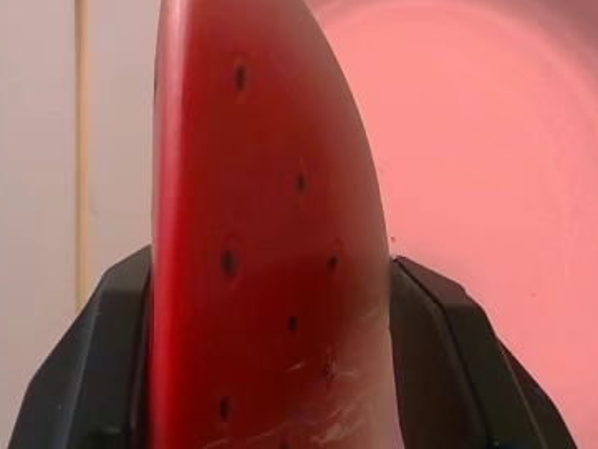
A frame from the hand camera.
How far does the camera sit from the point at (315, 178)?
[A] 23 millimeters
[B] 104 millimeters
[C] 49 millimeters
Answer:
B
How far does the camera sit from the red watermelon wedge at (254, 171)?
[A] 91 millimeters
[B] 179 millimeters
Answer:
A
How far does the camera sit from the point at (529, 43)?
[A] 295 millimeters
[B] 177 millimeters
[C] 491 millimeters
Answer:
B
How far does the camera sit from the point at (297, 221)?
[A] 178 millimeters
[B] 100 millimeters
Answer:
B
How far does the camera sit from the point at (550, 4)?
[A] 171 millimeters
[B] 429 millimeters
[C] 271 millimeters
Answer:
A
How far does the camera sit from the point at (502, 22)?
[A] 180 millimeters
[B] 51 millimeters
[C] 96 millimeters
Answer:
A
